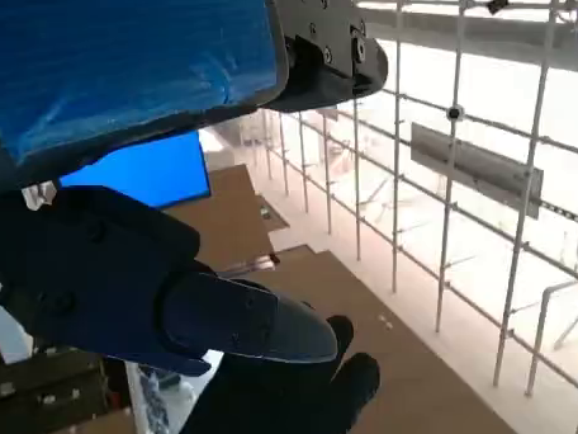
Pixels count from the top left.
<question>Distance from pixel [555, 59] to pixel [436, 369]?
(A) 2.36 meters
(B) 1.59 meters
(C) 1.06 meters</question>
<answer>B</answer>
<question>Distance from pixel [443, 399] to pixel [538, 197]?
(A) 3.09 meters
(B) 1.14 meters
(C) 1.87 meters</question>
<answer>B</answer>
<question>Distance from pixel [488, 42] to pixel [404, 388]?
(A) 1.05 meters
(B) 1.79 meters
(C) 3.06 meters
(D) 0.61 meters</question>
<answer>B</answer>
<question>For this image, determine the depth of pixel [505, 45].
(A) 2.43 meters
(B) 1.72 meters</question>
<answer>A</answer>
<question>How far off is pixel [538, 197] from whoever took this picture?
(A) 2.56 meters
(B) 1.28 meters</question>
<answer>A</answer>
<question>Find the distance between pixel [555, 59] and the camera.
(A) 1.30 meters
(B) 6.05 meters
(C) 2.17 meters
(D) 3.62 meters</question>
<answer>C</answer>
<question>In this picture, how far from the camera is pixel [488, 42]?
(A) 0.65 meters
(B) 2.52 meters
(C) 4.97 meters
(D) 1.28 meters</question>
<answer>B</answer>
